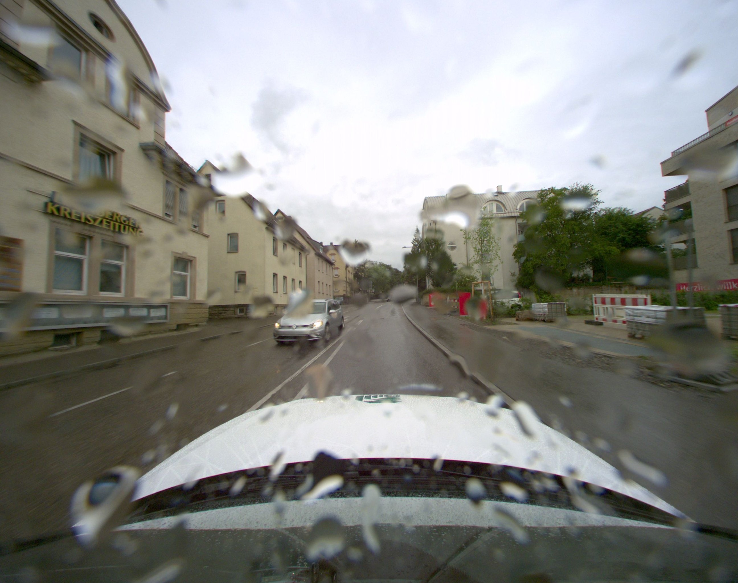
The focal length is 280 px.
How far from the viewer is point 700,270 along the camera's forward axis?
20.8 m

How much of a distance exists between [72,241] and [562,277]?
34127mm

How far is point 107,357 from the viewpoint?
305 inches

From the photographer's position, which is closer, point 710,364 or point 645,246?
point 710,364

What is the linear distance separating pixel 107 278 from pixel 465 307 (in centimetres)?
1669

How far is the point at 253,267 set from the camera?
2148cm

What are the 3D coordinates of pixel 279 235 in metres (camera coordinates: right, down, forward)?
(-8.25, -4.71, 24.10)

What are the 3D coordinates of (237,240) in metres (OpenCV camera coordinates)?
(-10.73, -3.83, 21.73)

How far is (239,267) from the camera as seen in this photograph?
2114cm

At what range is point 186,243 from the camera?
1333 cm

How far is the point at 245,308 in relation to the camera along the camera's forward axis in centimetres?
2085

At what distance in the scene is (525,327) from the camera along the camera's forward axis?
1024 centimetres

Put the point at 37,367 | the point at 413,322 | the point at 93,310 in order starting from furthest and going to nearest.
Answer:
1. the point at 413,322
2. the point at 93,310
3. the point at 37,367

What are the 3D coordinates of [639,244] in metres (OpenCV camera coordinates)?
(30.50, -5.13, 31.79)

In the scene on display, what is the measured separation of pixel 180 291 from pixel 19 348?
629cm

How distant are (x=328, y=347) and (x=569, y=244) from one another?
28.4 meters

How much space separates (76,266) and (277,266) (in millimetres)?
14839

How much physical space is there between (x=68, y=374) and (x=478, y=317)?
47.6ft

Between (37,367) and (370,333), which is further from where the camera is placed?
(370,333)

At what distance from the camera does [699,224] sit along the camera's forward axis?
20.8 meters

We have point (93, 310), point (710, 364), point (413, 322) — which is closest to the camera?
point (710, 364)

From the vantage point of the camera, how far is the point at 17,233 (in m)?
7.33

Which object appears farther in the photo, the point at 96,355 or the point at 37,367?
the point at 96,355
